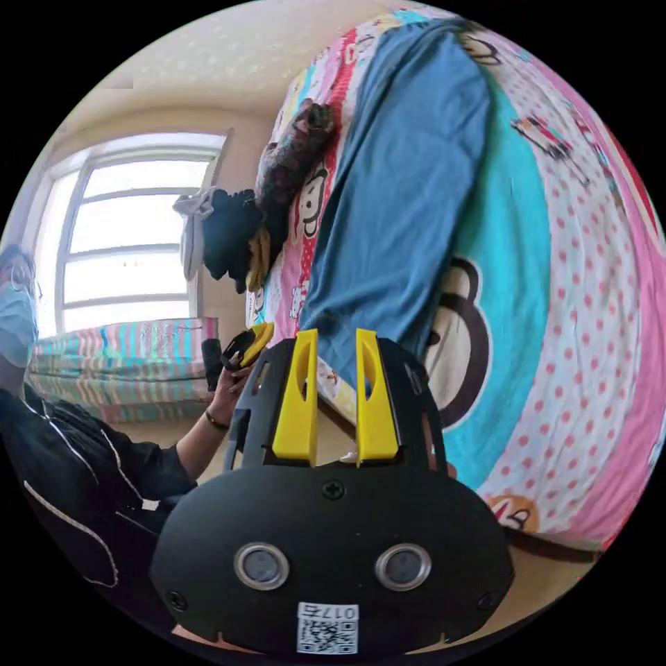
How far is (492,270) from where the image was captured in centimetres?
12.8

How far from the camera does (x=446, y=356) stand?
169 mm

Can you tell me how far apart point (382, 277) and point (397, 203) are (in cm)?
9.9

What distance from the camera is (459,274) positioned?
15.5 centimetres

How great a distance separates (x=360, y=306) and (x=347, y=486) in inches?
9.16

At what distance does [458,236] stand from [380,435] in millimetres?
193

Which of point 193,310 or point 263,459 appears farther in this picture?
point 193,310

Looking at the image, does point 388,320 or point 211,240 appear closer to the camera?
point 388,320

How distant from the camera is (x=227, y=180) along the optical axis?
0.98 metres

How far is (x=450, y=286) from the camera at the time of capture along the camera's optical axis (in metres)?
0.16

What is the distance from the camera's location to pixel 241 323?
1330mm

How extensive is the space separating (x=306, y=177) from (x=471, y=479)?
0.65 metres

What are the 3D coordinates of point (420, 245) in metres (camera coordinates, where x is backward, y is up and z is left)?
(-0.180, 0.102, -0.097)

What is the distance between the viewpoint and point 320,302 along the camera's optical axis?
325mm

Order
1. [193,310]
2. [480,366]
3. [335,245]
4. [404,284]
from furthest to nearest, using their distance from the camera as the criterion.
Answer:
[193,310]
[335,245]
[404,284]
[480,366]

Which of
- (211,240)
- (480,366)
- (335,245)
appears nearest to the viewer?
(480,366)

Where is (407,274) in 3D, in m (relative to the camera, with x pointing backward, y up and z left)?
(-0.197, 0.072, -0.086)

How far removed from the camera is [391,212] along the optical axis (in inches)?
8.12

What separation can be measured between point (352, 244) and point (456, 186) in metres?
0.17

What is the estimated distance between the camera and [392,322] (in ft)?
0.71

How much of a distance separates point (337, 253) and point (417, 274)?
15.9 cm

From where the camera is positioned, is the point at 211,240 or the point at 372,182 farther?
the point at 211,240

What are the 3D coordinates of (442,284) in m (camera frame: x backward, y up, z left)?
(-0.170, 0.055, -0.112)
